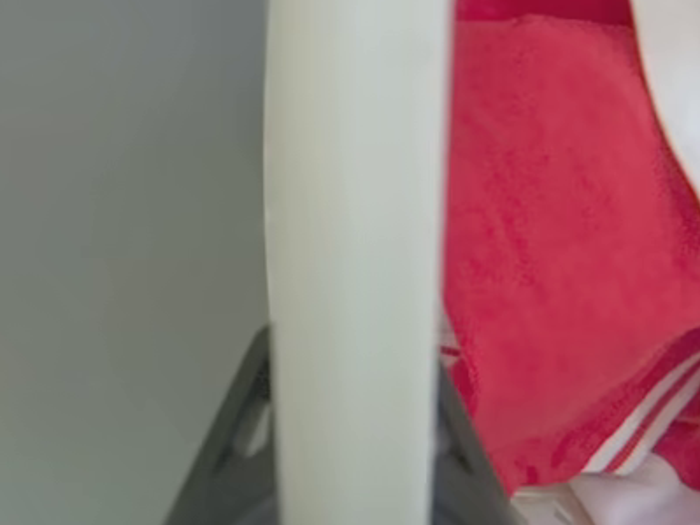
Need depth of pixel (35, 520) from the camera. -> It's about 0.251 m away.
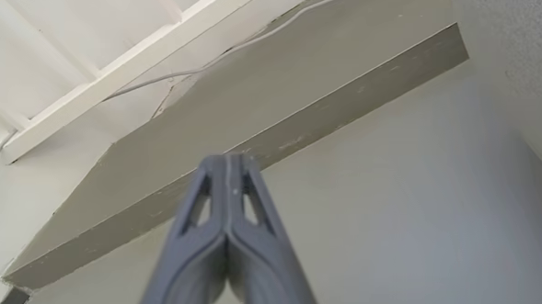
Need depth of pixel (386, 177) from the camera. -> It's about 0.659 m away.
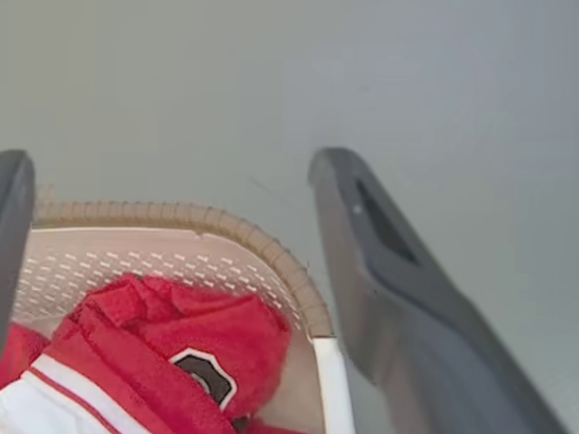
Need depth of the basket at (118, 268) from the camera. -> It's about 0.383 m away.
